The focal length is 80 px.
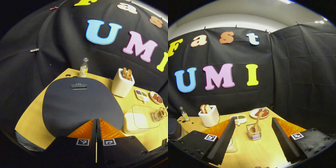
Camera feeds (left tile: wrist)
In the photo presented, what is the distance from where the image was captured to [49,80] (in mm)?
864

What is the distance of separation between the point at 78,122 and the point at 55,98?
0.274ft

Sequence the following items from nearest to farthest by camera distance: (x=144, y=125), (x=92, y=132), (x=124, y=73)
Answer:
(x=92, y=132) < (x=144, y=125) < (x=124, y=73)

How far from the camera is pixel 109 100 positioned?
0.18m

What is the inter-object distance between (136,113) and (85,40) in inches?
30.90

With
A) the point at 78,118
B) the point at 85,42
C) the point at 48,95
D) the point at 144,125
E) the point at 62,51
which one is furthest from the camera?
the point at 62,51

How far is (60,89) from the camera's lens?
0.19 meters

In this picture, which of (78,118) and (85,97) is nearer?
(78,118)

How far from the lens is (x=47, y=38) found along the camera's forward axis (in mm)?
592

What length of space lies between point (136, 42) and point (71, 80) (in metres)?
0.71

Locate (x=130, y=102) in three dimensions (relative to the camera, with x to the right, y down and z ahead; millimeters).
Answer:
(349, 162, 474)

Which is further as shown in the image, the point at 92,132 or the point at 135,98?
the point at 135,98

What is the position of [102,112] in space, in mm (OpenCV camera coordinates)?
(40, 73, 152)

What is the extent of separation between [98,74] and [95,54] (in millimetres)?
225

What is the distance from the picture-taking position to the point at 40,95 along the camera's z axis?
16.66 inches

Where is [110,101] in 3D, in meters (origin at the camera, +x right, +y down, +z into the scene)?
(0.066, 0.051, 0.179)

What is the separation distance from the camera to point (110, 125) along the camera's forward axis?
10.4 centimetres

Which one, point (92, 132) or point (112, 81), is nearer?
point (92, 132)

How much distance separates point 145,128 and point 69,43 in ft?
3.17

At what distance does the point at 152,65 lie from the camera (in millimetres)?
512

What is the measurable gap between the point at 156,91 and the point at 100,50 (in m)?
0.92

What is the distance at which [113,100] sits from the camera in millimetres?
181

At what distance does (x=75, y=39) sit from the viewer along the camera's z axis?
23.10 inches
